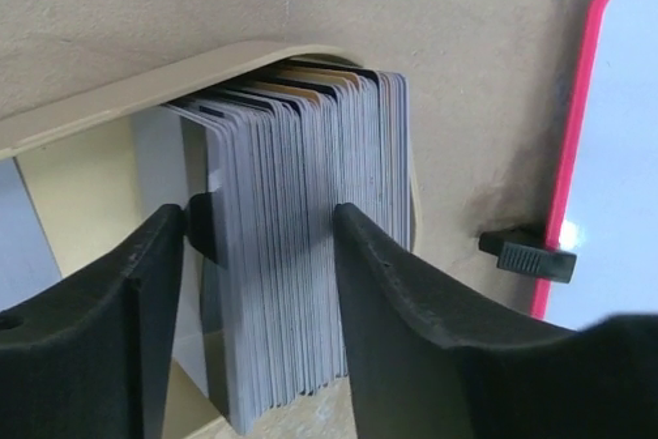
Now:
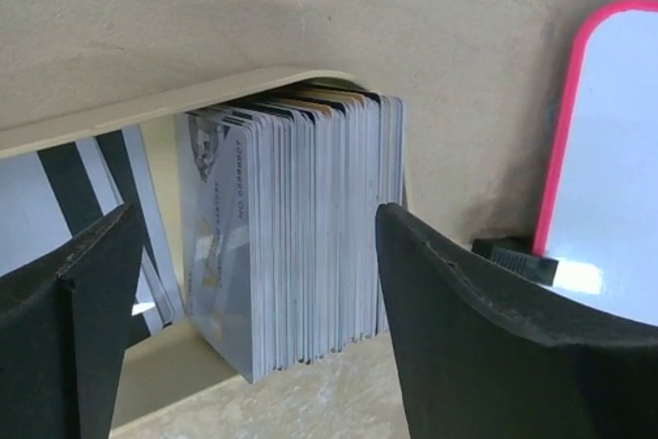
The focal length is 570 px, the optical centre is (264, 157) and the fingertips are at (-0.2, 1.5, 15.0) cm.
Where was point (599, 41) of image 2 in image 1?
[617, 7]
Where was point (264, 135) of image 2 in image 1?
[239, 135]
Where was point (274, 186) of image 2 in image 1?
[256, 193]
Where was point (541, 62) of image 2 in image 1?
[552, 32]
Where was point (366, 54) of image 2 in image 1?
[359, 32]
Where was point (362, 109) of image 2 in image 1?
[356, 92]
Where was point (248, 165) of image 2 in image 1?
[223, 171]
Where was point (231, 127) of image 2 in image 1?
[201, 126]
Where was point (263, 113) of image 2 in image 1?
[237, 106]
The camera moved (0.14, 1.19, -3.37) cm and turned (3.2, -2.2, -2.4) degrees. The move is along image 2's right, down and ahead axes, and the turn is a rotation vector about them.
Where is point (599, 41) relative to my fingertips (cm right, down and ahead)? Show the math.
Match in image 1: (617, 7)
Lens distortion: small
Without the rotation = (617, 7) rotated by (-3.2, 2.2, 2.4) degrees = (649, 53)
Parallax in x = 649 − 599 = 50 px
Pixels from centre = 649 − 264 = 385 px
Depth = (focal length × move right − pixels from centre × move ahead) / parallax = (570 × 0.14 − 385 × (-3.37)) / 50 = (79.8 − (-1297.45)) / 50 = 1377.25 / 50 = 27.5 cm
Right of the camera ≈ 16.4 cm
Down from the camera ≈ -5.7 cm
Offset = (right, down, depth) − fingertips = (16.4, -5.7, 27.5) − (-0.2, 1.5, 15.0) = (16.6, -7.2, 12.5) cm
Would the fingertips close on that exact spot? no
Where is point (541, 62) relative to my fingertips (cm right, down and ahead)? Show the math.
Match in image 1: (552, 32)
Lens distortion: small
Without the rotation = (552, 32) rotated by (-3.2, 2.2, 2.4) degrees = (581, 75)
Parallax in x = 581 − 541 = 40 px
Pixels from centre = 581 − 264 = 317 px
Depth = (focal length × move right − pixels from centre × move ahead) / parallax = (570 × 0.14 − 317 × (-3.37)) / 40 = (79.8 − (-1068.29)) / 40 = 1148.09 / 40 = 28.7 cm
Right of the camera = (x − centre x) × depth / focal length = (541 − 264) × 28.7 / 570 = 13.9 cm
Down from the camera = (y − centre y) × depth / focal length = (62 − 157) × 28.7 / 570 = -4.8 cm
Offset = (right, down, depth) − fingertips = (13.9, -4.8, 28.7) − (-0.2, 1.5, 15.0) = (14.1, -6.3, 13.7) cm
Would the fingertips close on that exact spot? no
